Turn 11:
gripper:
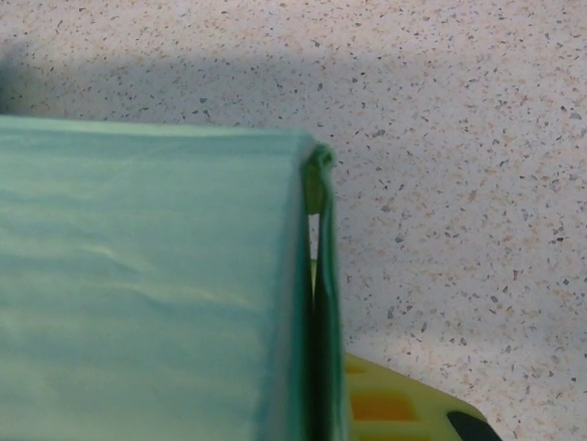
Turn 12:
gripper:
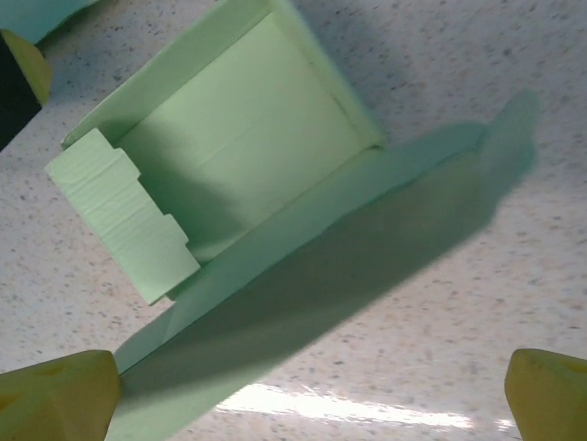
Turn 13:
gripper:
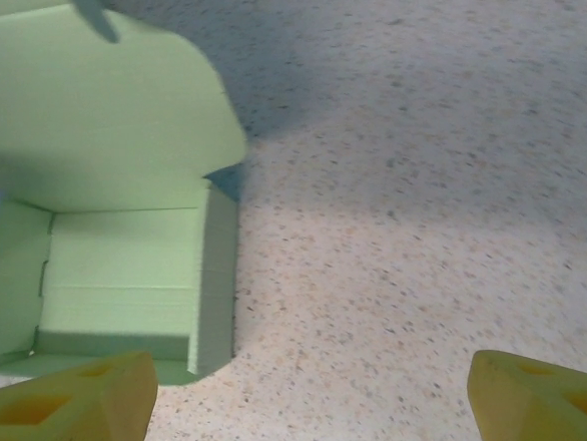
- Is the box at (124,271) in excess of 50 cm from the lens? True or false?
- false
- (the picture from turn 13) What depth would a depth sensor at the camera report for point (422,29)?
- about 25.1 cm
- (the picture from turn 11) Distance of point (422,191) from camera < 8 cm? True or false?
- false
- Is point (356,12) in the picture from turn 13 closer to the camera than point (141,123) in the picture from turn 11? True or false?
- false
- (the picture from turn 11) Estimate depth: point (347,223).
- about 20.1 cm
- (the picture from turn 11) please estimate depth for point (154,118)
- about 24.4 cm
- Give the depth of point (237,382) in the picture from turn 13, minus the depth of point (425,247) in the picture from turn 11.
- 5.0 cm
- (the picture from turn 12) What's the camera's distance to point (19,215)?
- about 29.6 cm
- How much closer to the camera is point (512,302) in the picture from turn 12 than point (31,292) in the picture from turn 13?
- 5.2 cm
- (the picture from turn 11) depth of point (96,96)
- about 25.7 cm
